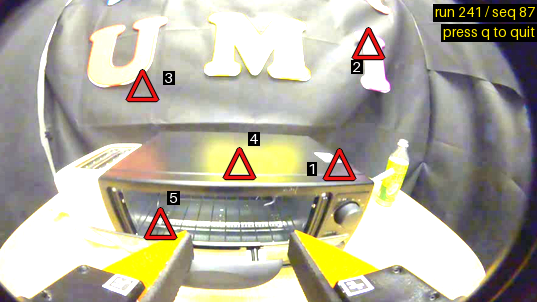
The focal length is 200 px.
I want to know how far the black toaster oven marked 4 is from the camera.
~23.3 cm
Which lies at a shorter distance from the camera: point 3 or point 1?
point 1
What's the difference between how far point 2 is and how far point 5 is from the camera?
~34.9 cm
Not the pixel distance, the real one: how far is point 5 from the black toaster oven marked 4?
~19.9 cm
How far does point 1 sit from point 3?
~59.9 cm
